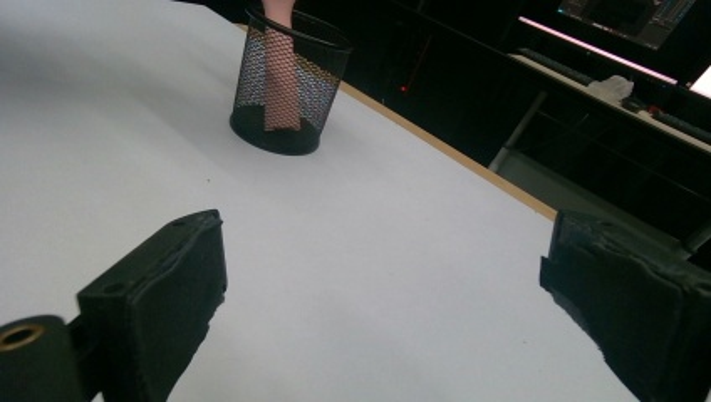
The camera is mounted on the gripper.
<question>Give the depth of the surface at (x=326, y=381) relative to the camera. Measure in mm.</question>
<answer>163 mm</answer>
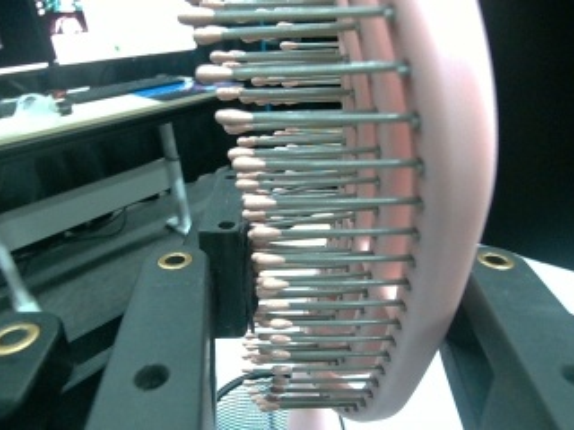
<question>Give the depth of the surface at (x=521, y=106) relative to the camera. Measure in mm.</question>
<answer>529 mm</answer>
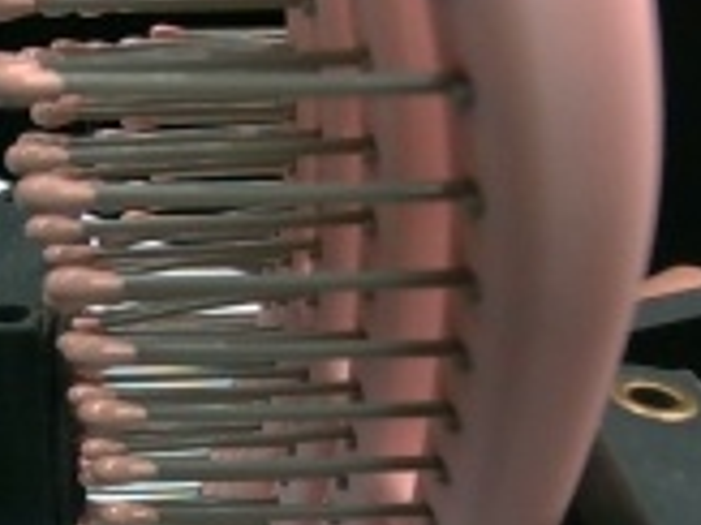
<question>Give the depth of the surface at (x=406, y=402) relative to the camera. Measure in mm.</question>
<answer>72 mm</answer>
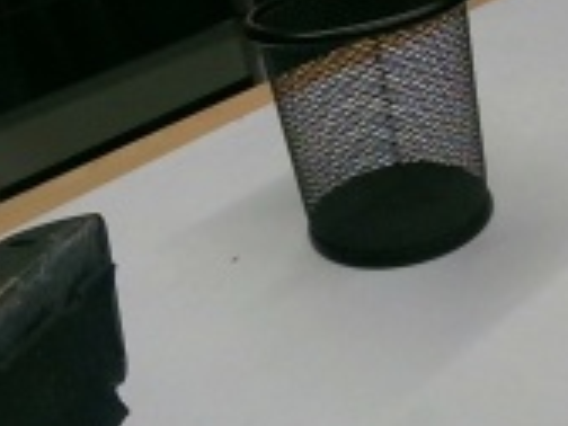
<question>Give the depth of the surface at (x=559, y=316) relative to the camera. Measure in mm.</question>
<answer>245 mm</answer>
